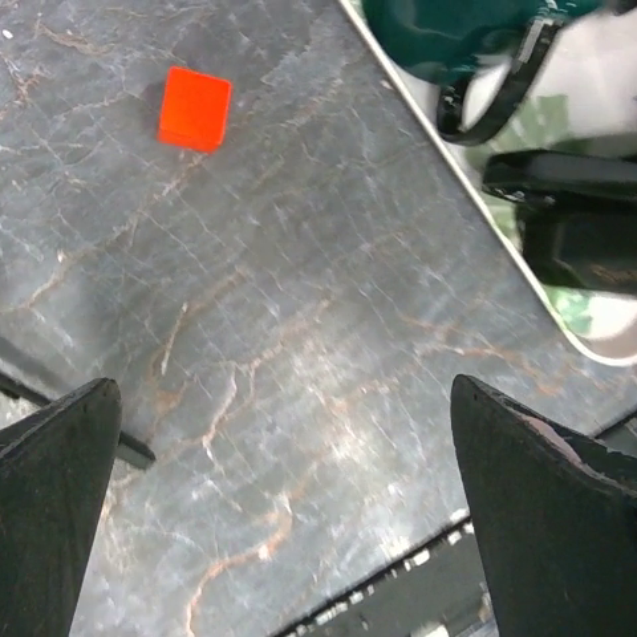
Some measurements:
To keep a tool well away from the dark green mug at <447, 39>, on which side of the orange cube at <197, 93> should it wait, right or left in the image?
left
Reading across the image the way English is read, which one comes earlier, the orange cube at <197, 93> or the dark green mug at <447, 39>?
the orange cube
